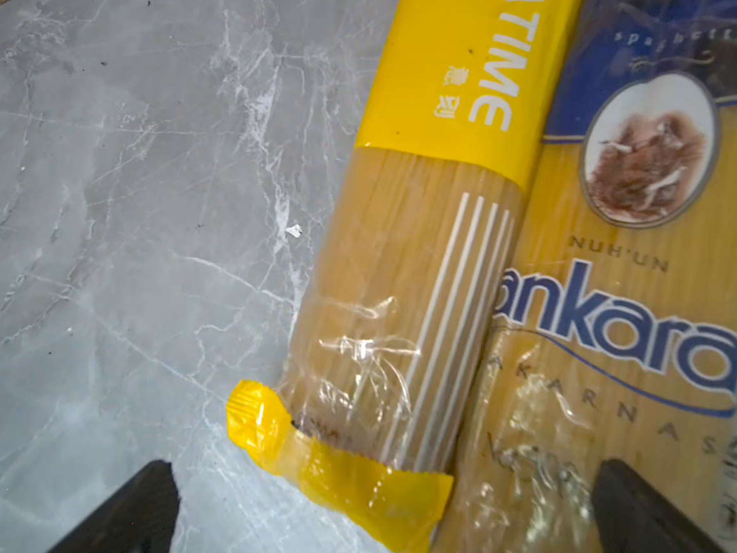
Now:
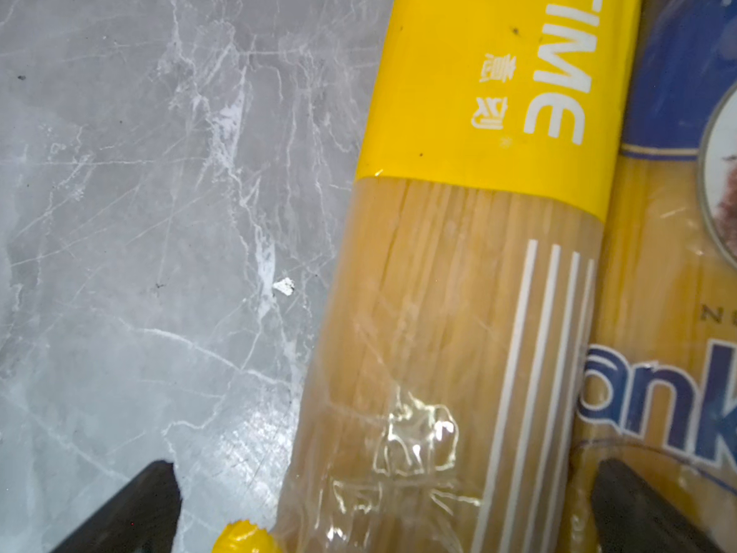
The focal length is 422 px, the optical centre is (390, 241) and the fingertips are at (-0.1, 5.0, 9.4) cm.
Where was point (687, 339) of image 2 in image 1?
[560, 258]
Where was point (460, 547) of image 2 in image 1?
[397, 383]
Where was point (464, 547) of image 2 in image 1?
[401, 380]
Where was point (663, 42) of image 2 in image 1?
[576, 64]
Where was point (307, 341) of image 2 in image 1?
[308, 271]
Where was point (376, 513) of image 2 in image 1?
[344, 363]
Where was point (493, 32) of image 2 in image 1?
[455, 51]
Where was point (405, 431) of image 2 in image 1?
[368, 311]
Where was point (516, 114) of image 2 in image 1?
[464, 108]
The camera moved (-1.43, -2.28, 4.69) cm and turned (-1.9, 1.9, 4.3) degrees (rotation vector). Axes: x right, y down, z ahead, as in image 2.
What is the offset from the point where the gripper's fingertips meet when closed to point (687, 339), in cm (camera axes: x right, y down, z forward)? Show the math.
Same point in image 1: (560, 258)
Lens distortion: small
With the camera's turn undone = (560, 258) rotated by (1.9, -1.9, -4.3) degrees = (544, 232)
Disparity in x = 544 − 687 = -143 px
Pixels from centre = 544 − 390 = 154 px
Depth = (focal length × move right − pixels from centre × move ahead) ÷ disparity = (422 × (-1.43) − 154 × 4.69) ÷ (-143) = (-603.46 − 722.26) ÷ (-143) = -1325.72 ÷ (-143) = 9.3 cm
Right of the camera = (x − centre x) × depth ÷ focal length = (687 − 390) × 9.3 ÷ 422 = 6.5 cm
Down from the camera = (y − centre y) × depth ÷ focal length = (339 − 241) × 9.3 ÷ 422 = 2.2 cm
From the fingertips = (right, down, depth) − fingertips = (6.5, 2.2, 9.3) − (-0.1, 5.0, 9.4) = (6.6, -2.8, -0.1) cm
Between the fingers? no
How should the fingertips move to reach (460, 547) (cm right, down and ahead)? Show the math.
Same point in image 1: (397, 383)
Lens distortion: small
With the camera's turn undone = (397, 383) rotated by (1.9, -1.9, -4.3) degrees = (393, 367)
Disparity in y = 367 − 547 = -180 px
Pixels from centre = 367 − 241 = 126 px
Depth = (focal length × move down − pixels from centre × move ahead) ÷ disparity = (422 × (-2.28) − 126 × 4.69) ÷ (-180) = (-962.16 − 590.94) ÷ (-180) = -1553.1 ÷ (-180) = 8.6 cm
Right of the camera ≈ 1.4 cm
Down from the camera ≈ 5.9 cm
From the fingertips = (right, down, depth) − fingertips = (1.4, 5.9, 8.6) − (-0.1, 5.0, 9.4) = (1.5, 0.9, -0.8) cm
Between the fingers? yes
